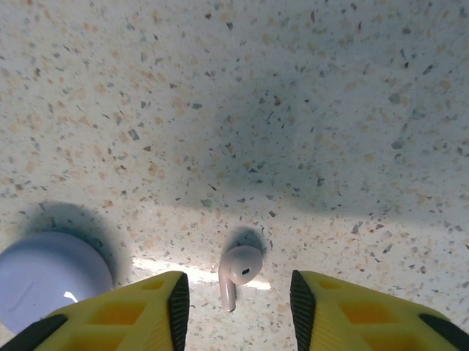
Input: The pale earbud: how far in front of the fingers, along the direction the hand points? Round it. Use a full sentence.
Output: The forward distance from the fingertips along the approach axis to the pale earbud is 2 cm.
